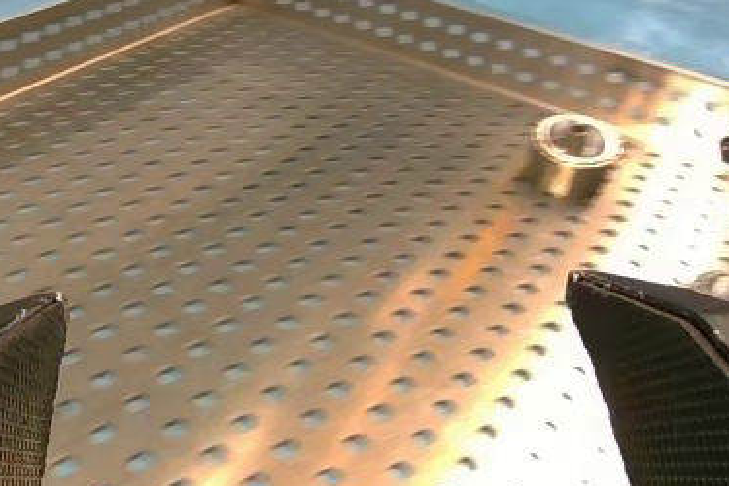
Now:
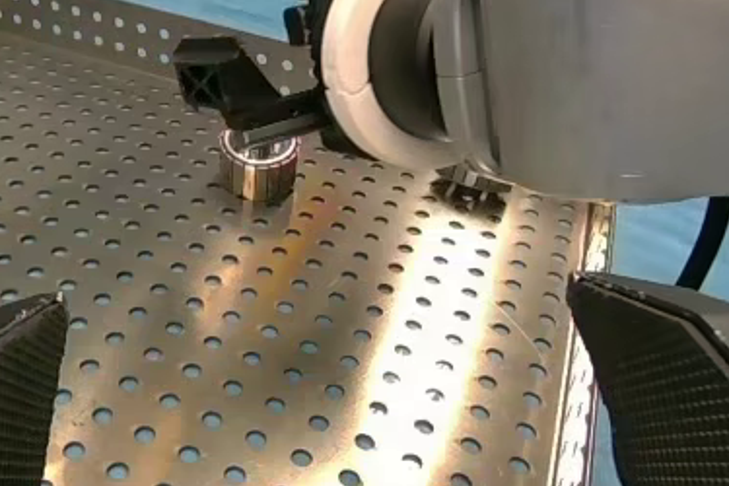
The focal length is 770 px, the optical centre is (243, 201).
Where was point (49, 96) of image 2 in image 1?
[342, 81]
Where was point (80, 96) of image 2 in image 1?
[370, 83]
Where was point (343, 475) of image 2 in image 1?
hidden
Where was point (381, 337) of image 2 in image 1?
hidden
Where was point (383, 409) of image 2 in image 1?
hidden
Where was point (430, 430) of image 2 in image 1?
out of view
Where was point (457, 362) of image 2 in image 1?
out of view
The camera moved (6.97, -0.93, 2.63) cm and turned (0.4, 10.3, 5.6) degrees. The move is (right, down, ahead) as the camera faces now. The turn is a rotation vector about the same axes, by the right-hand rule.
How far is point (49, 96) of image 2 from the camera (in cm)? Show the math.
In image 1: (342, 81)
Lens distortion: small
Corrected for the turn = (342, 81) rotated by (-0.4, -10.3, -5.6) degrees = (191, 85)
Parallax in x = 191 − 49 = 142 px
Pixels from centre = 191 − 243 = -52 px
Depth = (focal length × move right − pixels from centre × move ahead) ÷ parallax = (770 × 6.97 − (-52) × 2.63) ÷ 142 = (5366.9 − (-136.76)) ÷ 142 = 5503.66 ÷ 142 = 38.8 cm
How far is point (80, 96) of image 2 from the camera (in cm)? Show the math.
In image 1: (370, 83)
Lens distortion: small
Corrected for the turn = (370, 83) rotated by (-0.4, -10.3, -5.6) degrees = (219, 85)
Parallax in x = 219 − 80 = 139 px
Pixels from centre = 219 − 243 = -24 px
Depth = (focal length × move right − pixels from centre × move ahead) ÷ parallax = (770 × 6.97 − (-24) × 2.63) ÷ 139 = (5366.9 − (-63.12)) ÷ 139 = 5430.02 ÷ 139 = 39.1 cm
